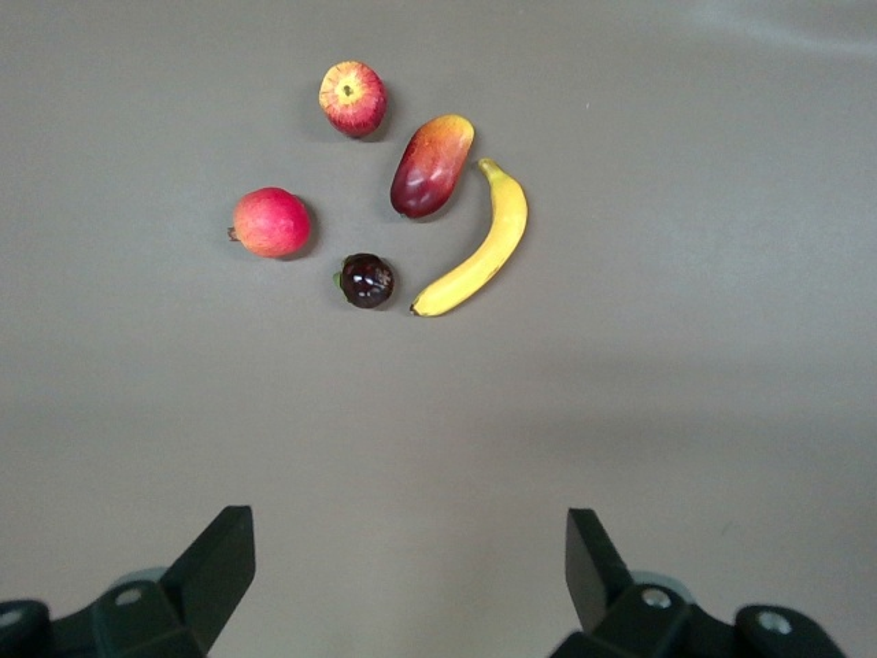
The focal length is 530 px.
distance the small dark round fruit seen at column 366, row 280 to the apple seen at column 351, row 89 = 19.6 centimeters
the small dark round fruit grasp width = 6.1 centimeters
